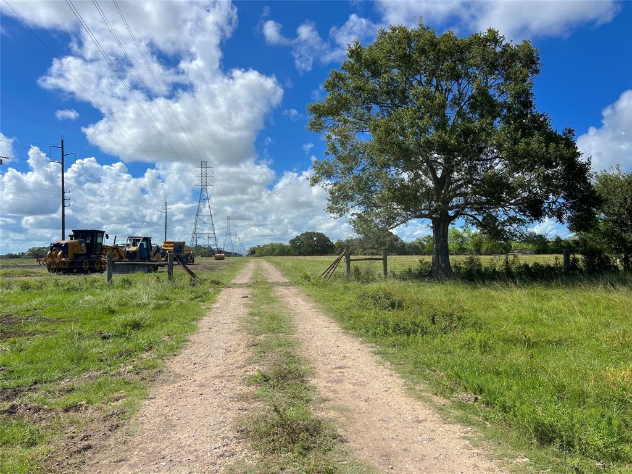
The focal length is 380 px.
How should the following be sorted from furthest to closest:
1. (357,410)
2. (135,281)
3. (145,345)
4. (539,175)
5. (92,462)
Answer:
1. (135,281)
2. (539,175)
3. (145,345)
4. (357,410)
5. (92,462)

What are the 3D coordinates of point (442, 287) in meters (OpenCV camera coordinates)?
(4.80, 1.91, 14.43)

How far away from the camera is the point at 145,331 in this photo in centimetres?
868

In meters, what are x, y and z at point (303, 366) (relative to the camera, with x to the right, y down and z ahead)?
(-0.19, 2.06, 6.04)

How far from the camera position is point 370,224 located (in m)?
19.3

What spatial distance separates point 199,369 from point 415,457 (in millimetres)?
3811

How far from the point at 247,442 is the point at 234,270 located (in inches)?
1174

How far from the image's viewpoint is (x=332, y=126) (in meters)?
20.8

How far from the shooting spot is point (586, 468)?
3.19 meters

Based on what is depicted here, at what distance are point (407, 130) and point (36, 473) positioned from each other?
50.4ft

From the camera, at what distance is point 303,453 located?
3.43 meters

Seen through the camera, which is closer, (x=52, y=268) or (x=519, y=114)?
(x=519, y=114)

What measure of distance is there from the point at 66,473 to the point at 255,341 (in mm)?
4464

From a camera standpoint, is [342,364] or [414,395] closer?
[414,395]

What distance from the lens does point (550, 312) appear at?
369 inches

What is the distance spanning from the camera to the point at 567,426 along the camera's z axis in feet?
12.3

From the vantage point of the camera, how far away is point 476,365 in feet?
18.9

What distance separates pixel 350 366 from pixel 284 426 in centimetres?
241

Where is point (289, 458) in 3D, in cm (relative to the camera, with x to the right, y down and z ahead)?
(-23, 196, 336)

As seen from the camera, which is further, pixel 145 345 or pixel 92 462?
pixel 145 345

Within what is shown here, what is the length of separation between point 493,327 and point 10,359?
907cm

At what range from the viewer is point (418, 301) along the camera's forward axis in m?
10.1

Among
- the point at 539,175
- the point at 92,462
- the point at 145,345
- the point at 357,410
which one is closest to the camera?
the point at 92,462
